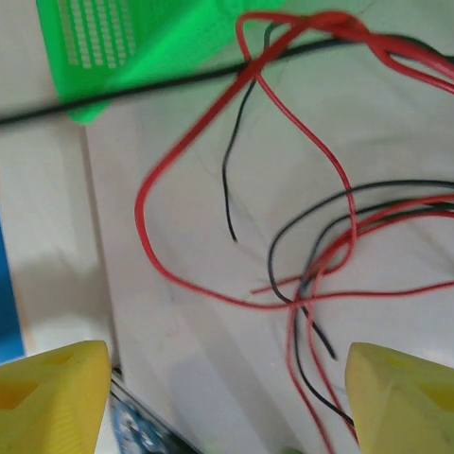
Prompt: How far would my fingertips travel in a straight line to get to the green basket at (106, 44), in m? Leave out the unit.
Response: 0.369

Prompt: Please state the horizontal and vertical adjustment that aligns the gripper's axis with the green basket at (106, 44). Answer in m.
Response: left: 0.122 / up: 0.069

